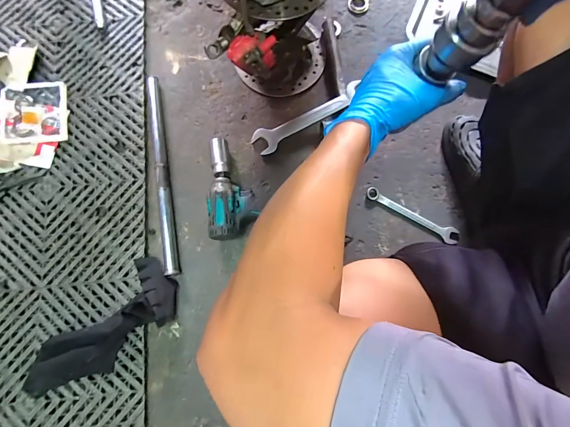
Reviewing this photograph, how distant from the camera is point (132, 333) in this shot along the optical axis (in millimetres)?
556

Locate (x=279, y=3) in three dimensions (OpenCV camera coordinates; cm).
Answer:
(-1.0, -34.1, 47.6)

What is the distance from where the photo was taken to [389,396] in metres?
0.115

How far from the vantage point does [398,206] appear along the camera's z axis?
62.5 cm

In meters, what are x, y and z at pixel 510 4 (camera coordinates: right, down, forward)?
(0.161, -0.150, 0.211)

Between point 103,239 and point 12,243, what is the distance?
185mm

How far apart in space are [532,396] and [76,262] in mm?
706

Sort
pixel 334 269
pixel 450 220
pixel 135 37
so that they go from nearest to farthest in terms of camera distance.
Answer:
pixel 334 269, pixel 450 220, pixel 135 37

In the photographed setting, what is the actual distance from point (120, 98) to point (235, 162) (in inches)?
11.70

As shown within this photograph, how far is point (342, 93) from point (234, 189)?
1.027 ft

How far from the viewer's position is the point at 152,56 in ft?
2.295

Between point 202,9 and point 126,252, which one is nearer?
point 126,252

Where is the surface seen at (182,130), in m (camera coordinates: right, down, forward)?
(-0.228, -0.184, 0.655)

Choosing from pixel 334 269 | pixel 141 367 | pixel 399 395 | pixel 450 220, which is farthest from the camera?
pixel 450 220

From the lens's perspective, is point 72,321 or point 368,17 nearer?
point 72,321

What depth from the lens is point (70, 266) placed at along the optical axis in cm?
59.2

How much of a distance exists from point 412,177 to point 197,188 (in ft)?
1.527

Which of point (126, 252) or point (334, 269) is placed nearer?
point (334, 269)

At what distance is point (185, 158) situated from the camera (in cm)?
64.5

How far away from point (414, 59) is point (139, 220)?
1.821 ft

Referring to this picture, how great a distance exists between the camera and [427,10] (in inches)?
28.26

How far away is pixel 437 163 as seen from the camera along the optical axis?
0.646 metres

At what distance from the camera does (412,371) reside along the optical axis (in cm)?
12.2
